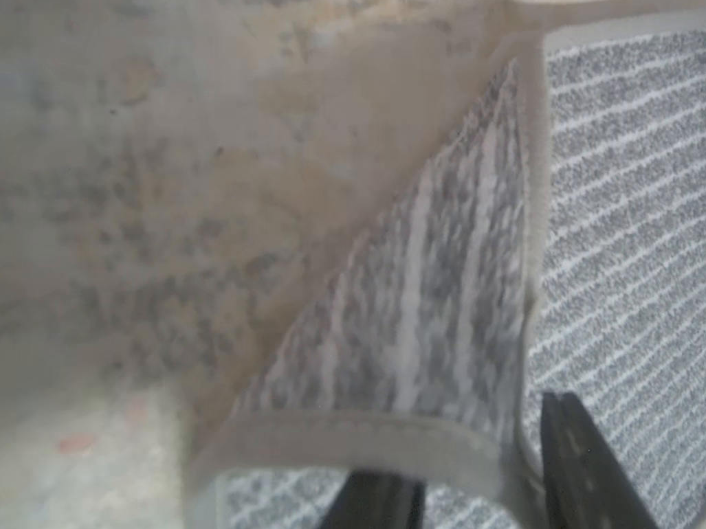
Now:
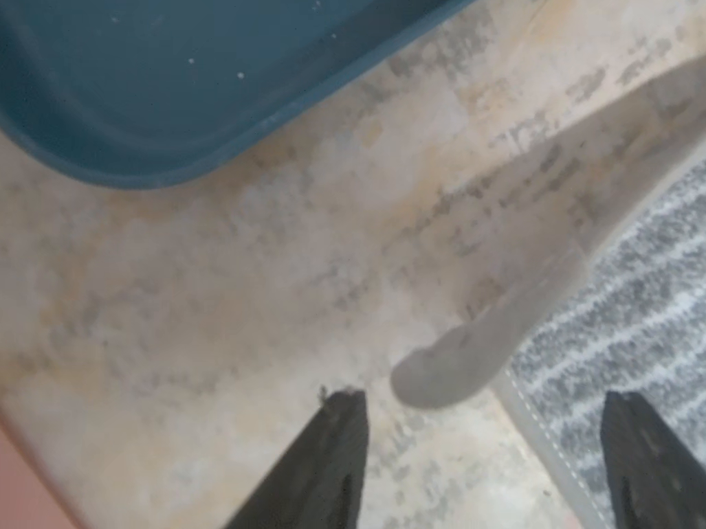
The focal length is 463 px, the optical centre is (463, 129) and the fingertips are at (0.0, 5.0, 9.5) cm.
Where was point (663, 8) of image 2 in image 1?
out of view
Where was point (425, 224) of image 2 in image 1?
out of view
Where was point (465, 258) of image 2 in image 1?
[124, 18]
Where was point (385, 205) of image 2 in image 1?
out of view
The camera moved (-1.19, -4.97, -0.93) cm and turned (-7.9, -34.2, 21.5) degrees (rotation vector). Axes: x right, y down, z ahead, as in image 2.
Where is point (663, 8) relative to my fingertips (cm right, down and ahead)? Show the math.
Same point in image 1: out of view, so can't triangulate
Depth ≈ 11.6 cm
Right of the camera = (x - centre x) × depth / focal length = (663 - 463) × 11.6 / 463 = 5.0 cm
Down from the camera = (y - centre y) × depth / focal length = (8 - 129) × 11.6 / 463 = -3.0 cm
From the fingertips = (right, down, depth) - fingertips = (5.0, -3.0, 11.6) - (0.0, 5.0, 9.5) = (5.0, -8.0, 2.1) cm
Between the fingers? no
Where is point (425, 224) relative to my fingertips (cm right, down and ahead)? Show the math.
Same point in image 1: out of view, so can't triangulate
Depth ≈ 11.7 cm
Right of the camera ≈ -1.0 cm
Down from the camera ≈ 2.2 cm
From the fingertips = (right, down, depth) - fingertips = (-1.0, 2.2, 11.7) - (0.0, 5.0, 9.5) = (-1.0, -2.8, 2.2) cm
Between the fingers? no
